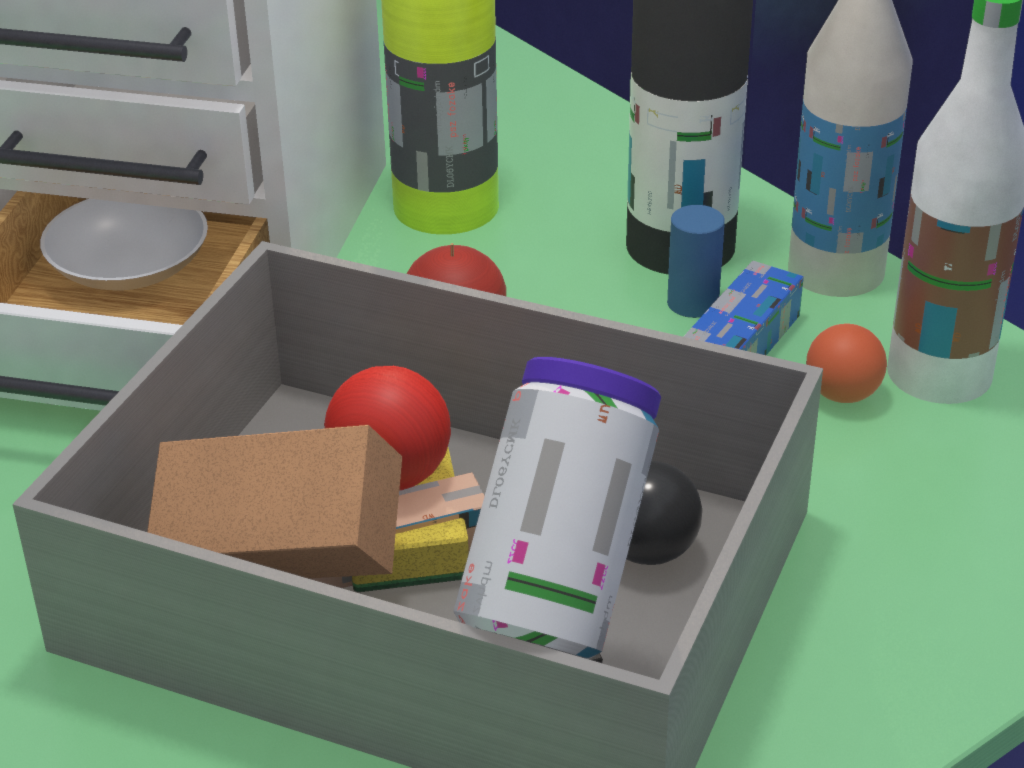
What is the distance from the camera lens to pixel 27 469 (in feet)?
4.250

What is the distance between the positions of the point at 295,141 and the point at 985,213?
0.490 m

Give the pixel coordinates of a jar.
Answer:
(560, 506)

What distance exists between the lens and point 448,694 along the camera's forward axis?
1027 mm

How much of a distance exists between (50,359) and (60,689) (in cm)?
26.7

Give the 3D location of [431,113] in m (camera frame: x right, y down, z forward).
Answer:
(-0.063, -0.211, 1.460)

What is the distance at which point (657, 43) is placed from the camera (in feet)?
4.476

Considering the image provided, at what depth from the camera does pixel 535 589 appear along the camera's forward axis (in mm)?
981

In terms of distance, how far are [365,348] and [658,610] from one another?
11.45 inches

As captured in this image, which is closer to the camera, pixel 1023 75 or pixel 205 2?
pixel 205 2

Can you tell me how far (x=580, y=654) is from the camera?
3.270 feet

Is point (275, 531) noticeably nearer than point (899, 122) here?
Yes

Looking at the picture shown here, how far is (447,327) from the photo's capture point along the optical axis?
1.270 meters

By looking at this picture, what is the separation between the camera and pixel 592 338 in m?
1.226

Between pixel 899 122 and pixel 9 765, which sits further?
pixel 899 122

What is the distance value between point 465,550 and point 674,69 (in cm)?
41.1

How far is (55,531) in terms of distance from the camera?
1.081m

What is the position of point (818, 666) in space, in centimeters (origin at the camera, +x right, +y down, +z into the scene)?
(18.6, 17.2, 113.7)

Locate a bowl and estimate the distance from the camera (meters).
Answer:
[122,243], 1.480 meters
